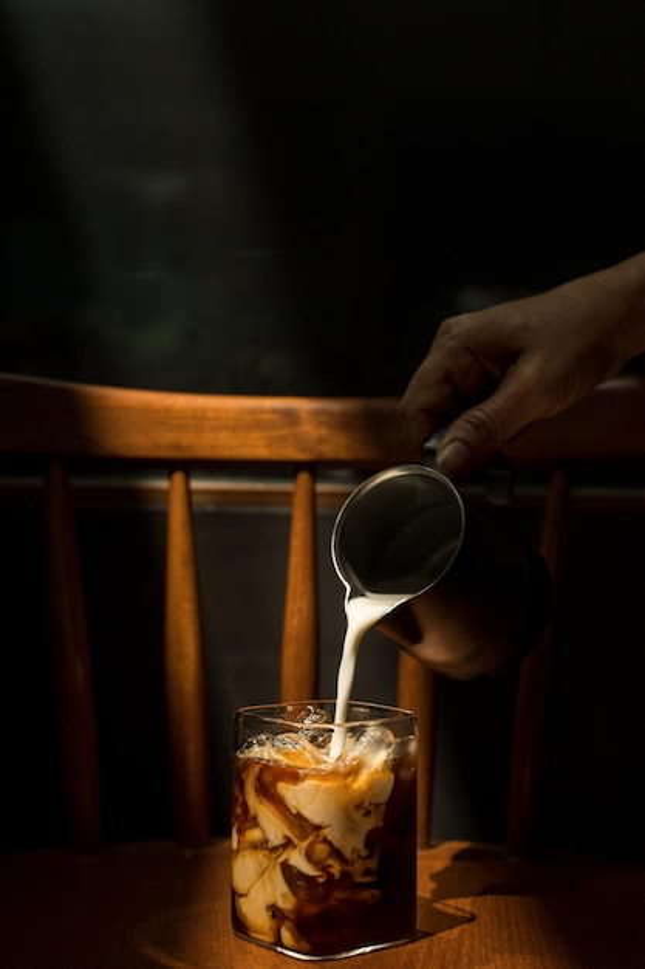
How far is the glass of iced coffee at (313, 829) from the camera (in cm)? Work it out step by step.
Edges: (324, 700), (324, 959)
True span ≈ 12.5 cm
Span in the image = 959 − 700 = 259 px
Focal length ≈ 1150 px
Depth = focal length × true span / span in the image = 1150 × 12.5 / 259 = 55.5 cm
